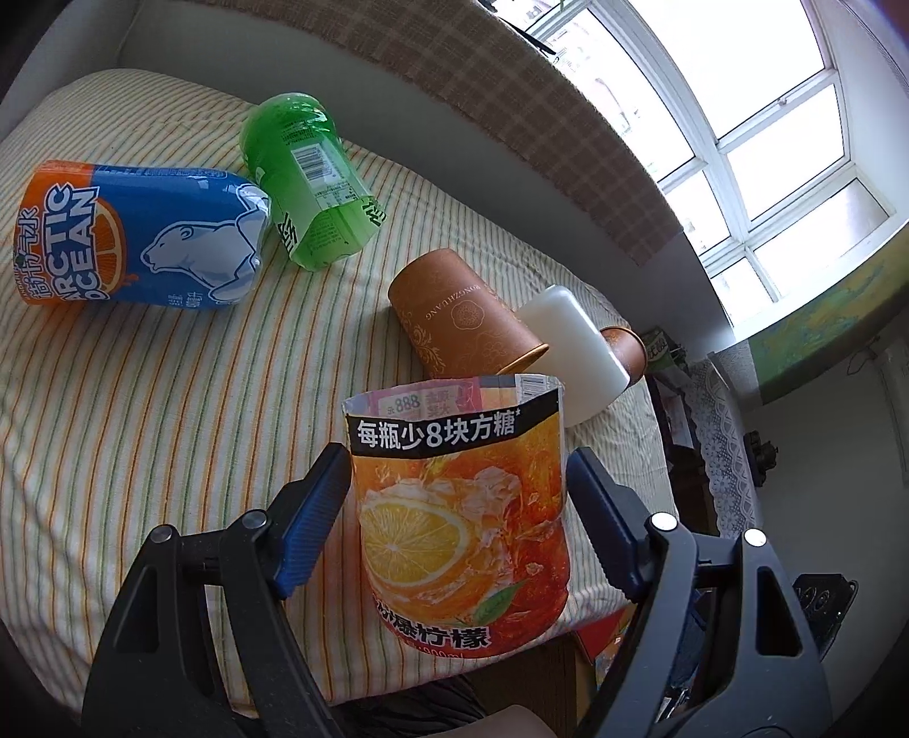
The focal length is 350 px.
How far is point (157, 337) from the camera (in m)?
0.12
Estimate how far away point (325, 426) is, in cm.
15.9
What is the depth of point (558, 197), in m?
0.47
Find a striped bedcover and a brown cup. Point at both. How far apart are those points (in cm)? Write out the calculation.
Striped bedcover: at (238, 406), depth ≈ 13.4 cm
Brown cup: at (462, 331), depth ≈ 17.9 cm
Gap across the image ≈ 10.6 cm
Depth gap = 17.9 - 13.4 = 4.5 cm
Distance = √(gap across the image² + depth gap²) = √(10.6² + 4.5²) = 11.5 cm
